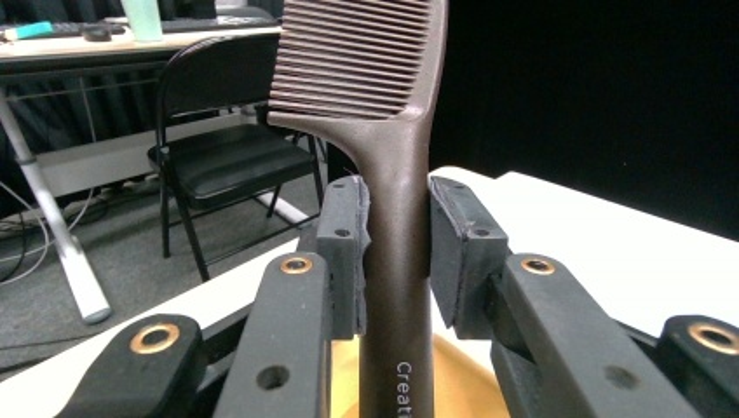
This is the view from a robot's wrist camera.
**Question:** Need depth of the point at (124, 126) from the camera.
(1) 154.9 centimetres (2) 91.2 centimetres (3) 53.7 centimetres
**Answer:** (1)

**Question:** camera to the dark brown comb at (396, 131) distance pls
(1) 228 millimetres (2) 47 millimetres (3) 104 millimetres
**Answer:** (3)

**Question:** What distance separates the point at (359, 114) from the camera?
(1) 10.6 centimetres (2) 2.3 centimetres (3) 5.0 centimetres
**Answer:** (1)

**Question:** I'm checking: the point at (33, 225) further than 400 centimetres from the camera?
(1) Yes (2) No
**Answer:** (2)

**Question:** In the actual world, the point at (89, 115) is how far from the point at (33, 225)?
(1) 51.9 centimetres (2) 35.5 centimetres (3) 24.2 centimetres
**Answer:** (1)

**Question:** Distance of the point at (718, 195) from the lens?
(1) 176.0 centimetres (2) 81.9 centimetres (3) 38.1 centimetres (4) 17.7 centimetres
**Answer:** (2)

